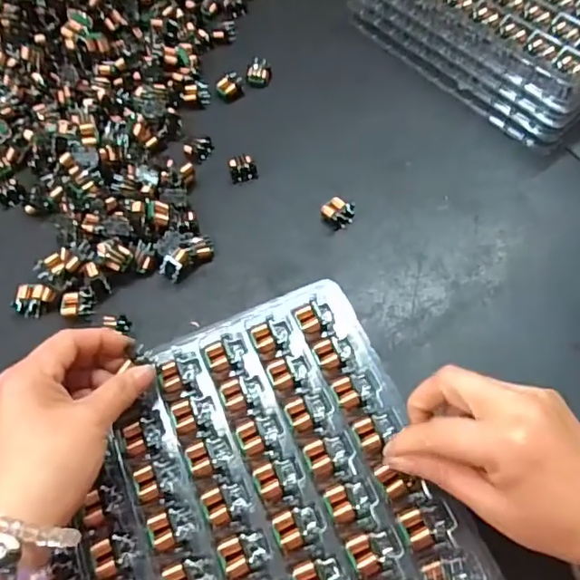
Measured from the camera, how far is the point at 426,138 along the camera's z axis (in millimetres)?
464

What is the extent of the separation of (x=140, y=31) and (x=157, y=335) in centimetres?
30.7

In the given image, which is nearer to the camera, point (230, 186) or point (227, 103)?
point (230, 186)

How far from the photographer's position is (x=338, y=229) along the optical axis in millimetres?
424

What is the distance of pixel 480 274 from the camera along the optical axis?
0.40 meters

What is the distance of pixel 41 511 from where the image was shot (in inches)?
9.50

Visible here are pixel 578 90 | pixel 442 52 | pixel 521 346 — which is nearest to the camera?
pixel 521 346

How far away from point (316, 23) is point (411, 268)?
11.68 inches

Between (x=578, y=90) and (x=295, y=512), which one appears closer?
(x=295, y=512)

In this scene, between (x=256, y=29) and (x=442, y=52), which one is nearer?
(x=442, y=52)

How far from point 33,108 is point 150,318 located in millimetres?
227

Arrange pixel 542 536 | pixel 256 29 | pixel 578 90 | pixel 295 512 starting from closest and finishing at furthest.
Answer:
pixel 542 536, pixel 295 512, pixel 578 90, pixel 256 29

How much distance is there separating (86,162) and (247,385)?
0.23 meters

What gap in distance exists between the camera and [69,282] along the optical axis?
391 millimetres

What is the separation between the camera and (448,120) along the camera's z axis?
1.561 feet

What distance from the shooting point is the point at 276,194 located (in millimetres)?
443

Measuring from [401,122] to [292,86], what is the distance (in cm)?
10.9

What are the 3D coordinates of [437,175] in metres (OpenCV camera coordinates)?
(0.122, -0.095, 0.446)

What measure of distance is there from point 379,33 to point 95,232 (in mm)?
332

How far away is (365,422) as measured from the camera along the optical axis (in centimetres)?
32.1

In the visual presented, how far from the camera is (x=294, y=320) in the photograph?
1.166ft

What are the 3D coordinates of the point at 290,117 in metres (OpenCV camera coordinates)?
(0.000, -0.156, 0.484)

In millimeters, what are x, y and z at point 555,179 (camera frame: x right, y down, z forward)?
(217, -90, 438)
